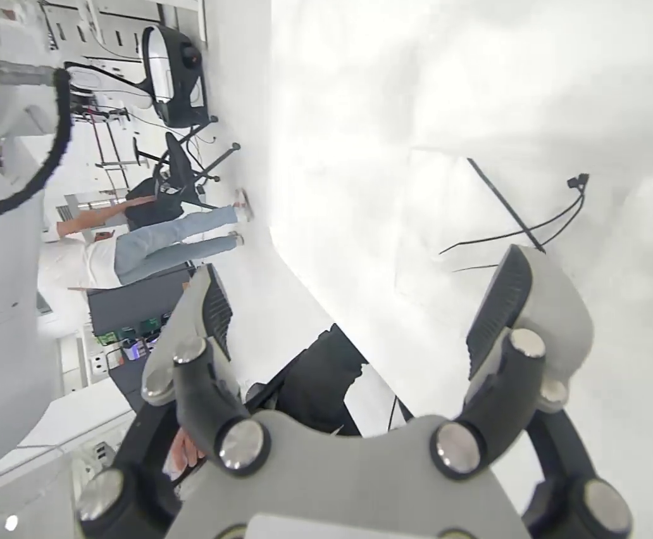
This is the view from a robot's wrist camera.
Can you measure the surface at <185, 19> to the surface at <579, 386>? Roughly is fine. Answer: 309 centimeters
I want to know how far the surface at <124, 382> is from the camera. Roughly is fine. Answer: 425 centimeters
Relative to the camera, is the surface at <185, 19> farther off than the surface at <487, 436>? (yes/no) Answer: yes
